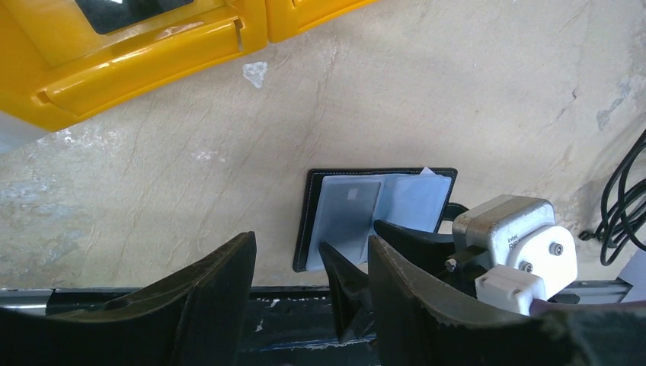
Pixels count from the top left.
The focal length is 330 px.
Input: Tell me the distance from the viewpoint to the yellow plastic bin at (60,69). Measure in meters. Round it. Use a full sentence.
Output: Measured from the camera, the yellow plastic bin at (60,69) is 0.16 metres away.
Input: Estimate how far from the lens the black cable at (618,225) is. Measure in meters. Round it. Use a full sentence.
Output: The estimated depth of the black cable at (618,225) from the camera is 0.47 metres.
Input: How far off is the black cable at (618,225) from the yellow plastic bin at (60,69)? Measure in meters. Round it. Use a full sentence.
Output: distance from the yellow plastic bin at (60,69) to the black cable at (618,225) is roughly 0.65 metres
